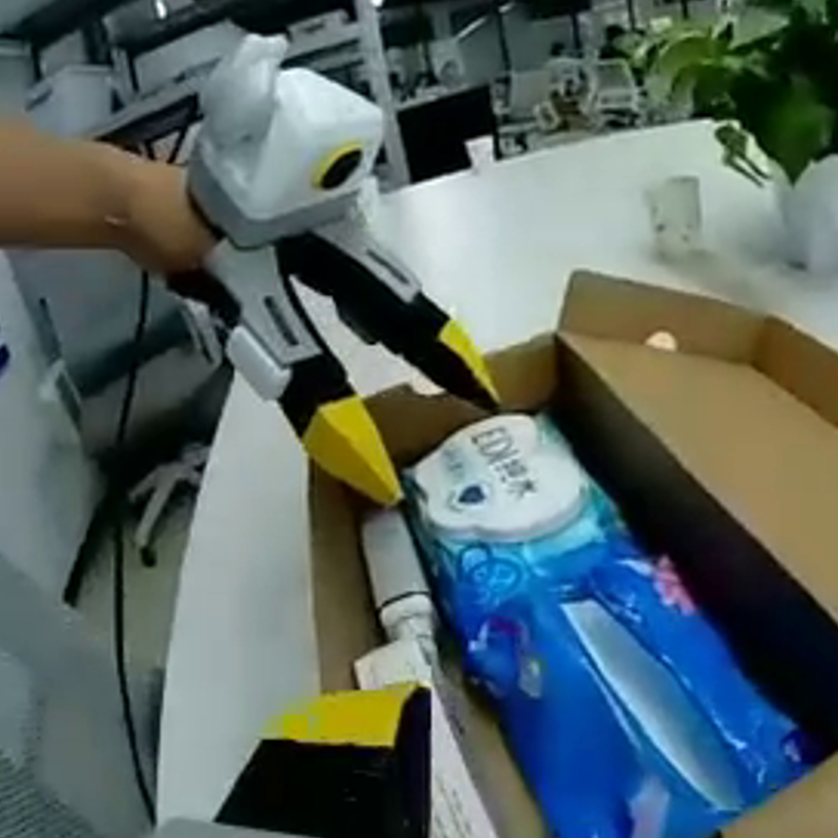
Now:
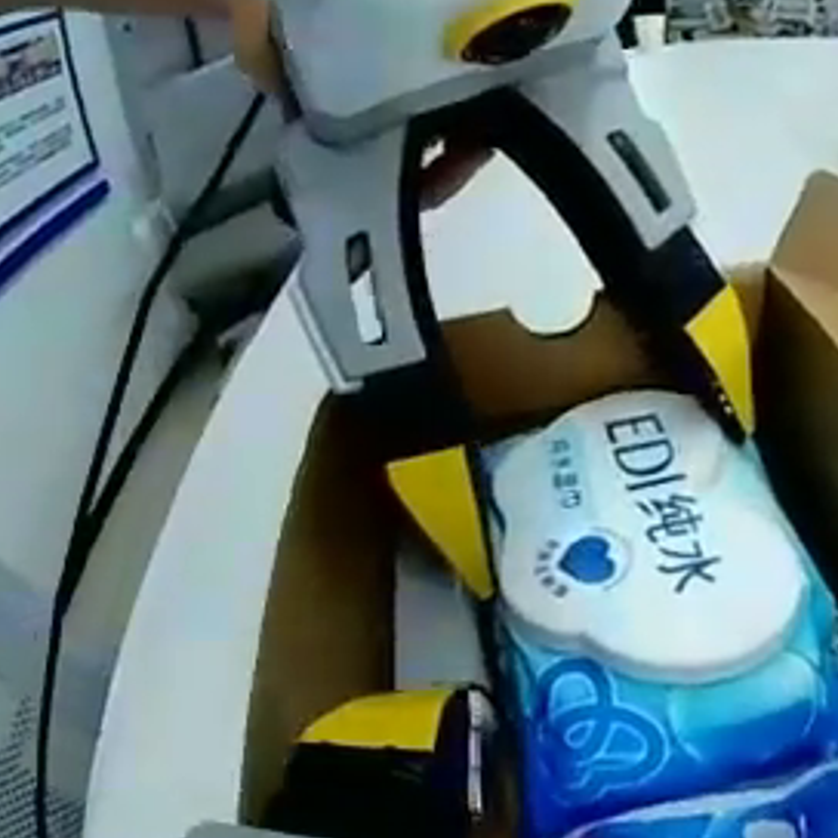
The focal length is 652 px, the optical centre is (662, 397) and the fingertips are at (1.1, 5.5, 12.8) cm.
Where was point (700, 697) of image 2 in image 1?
[538, 544]
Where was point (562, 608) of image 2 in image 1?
[461, 518]
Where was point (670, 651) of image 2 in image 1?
[518, 523]
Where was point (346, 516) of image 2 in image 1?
[334, 507]
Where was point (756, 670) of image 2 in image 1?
[565, 527]
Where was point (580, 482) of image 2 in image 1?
[463, 465]
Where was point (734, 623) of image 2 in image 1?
[548, 504]
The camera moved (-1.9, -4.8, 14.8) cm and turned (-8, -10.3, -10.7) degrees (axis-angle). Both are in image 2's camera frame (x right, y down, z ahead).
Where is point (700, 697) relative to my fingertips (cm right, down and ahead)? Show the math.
In image 1: (538, 544)
Lens distortion: noticeable, but triangulation still works here
Without the rotation = (538, 544) rotated by (8, 10.3, 10.7) degrees = (642, 435)
Disparity in y = 435 - 697 = -262 px
Pixels from centre = 435 - 397 = 38 px
Depth = (focal length * move down - pixels from centre * move ahead) / disparity = (652 * (-4.8) - 38 * 14.8) / (-262) = (-3129.6 - 562.4) / (-262) = -3692 / (-262) = 14.1 cm
Right of the camera: about 0.9 cm
Down from the camera: about 7.0 cm
From the fingertips = (right, down, depth) - fingertips = (0.9, 7.0, 14.1) - (1.1, 5.5, 12.8) = (-0.2, 1.5, 1.3) cm
Between the fingers? maybe
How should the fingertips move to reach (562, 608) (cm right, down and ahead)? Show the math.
In image 1: (461, 518)
Lens distortion: small
Without the rotation = (461, 518) rotated by (8, 10.3, 10.7) degrees = (576, 396)
Disparity in y = 396 - 608 = -212 px
Pixels from centre = 396 - 397 = -1 px
Depth = (focal length * move down - pixels from centre * move ahead) / disparity = (652 * (-4.8) - (-1) * 14.8) / (-212) = (-3129.6 - (-14.8)) / (-212) = -3114.8 / (-212) = 14.7 cm
Right of the camera: about -2.4 cm
Down from the camera: about 5.0 cm
From the fingertips = (right, down, depth) - fingertips = (-2.4, 5.0, 14.7) - (1.1, 5.5, 12.8) = (-3.5, -0.5, 1.9) cm
Between the fingers? no
